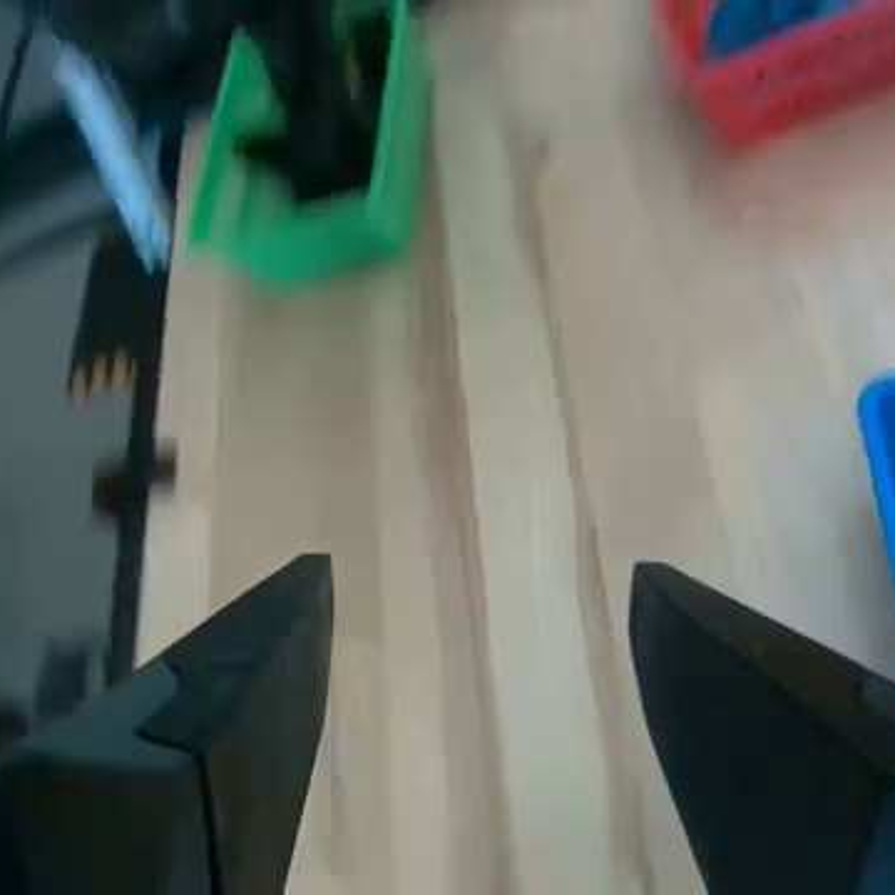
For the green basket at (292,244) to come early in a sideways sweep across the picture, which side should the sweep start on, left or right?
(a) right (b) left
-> (b)
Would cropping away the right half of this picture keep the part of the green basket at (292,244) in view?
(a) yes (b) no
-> (a)
